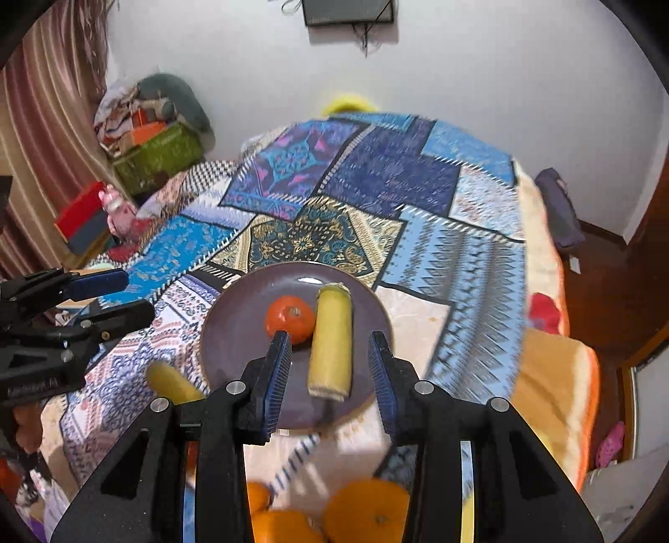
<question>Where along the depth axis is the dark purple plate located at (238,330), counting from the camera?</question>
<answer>approx. 26.2 cm</answer>
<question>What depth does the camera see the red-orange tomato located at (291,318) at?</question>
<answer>approx. 22.4 cm</answer>
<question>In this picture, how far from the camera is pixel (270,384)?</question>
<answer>approx. 8.1 cm</answer>
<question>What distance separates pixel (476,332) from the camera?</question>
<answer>approx. 22.2 cm</answer>
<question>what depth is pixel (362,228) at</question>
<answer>approx. 35.5 cm</answer>
